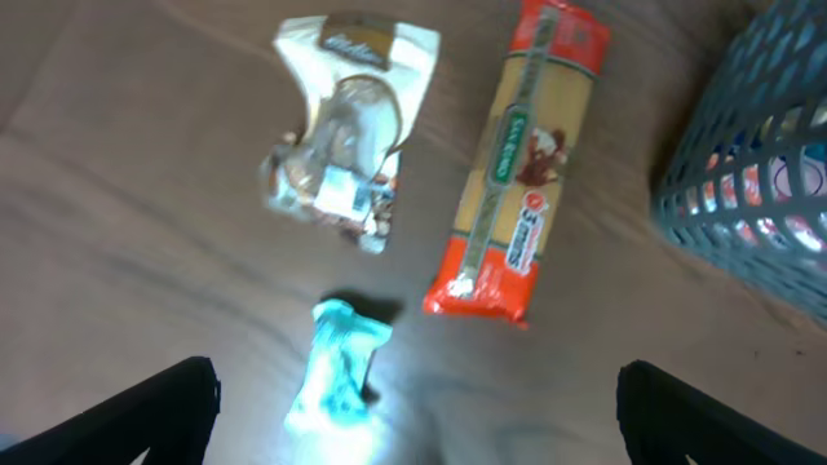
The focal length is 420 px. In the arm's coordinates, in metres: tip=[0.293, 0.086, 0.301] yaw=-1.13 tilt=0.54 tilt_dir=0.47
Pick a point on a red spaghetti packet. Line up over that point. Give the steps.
Red spaghetti packet: at (486, 278)
Spot straight below the gripper: (419, 295)
Offset right in the image: about 0.060 m
Offset up in the image: about 0.018 m
Image right, in the arm's axes = (cos(yaw), sin(yaw)) = (cos(-1.13), sin(-1.13)) = (0.427, -0.904)
Image up, in the arm's axes = (-sin(yaw), cos(yaw)) = (0.904, 0.427)
Move = offset right * image right + offset up * image up = 0.060 * (0.427, -0.904) + 0.018 * (0.904, 0.427) = (0.042, -0.047) m
Target = tip + move = (0.293, 0.086) + (0.042, -0.047) = (0.335, 0.039) m
Length of the move = sqrt(0.042^2 + (-0.047)^2) = 0.063 m
Already lined up (within 0.02 m)? 0.063 >= 0.02, so no
